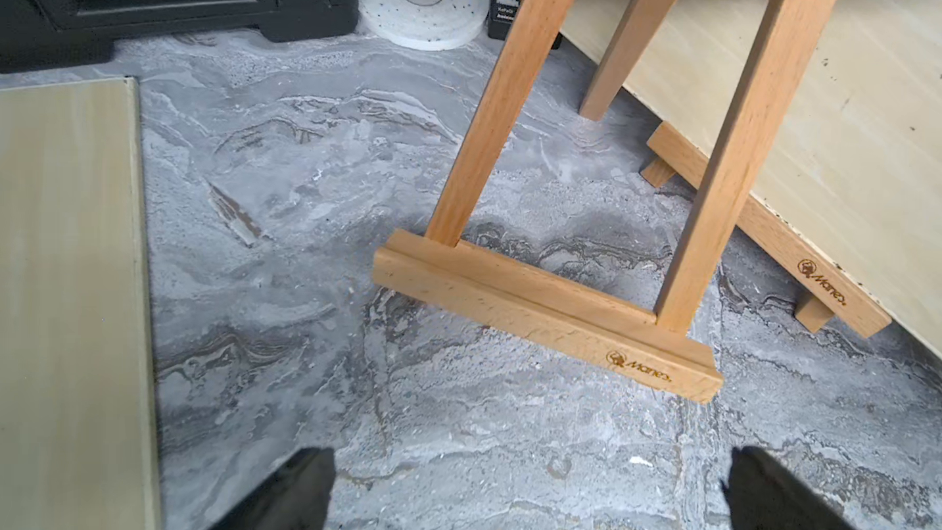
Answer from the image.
Prompt: Is the small beech-wood tabletop easel seen at column 549, row 326 on the gripper's line, within 0.04 metres?
Options: No | Yes
Response: No

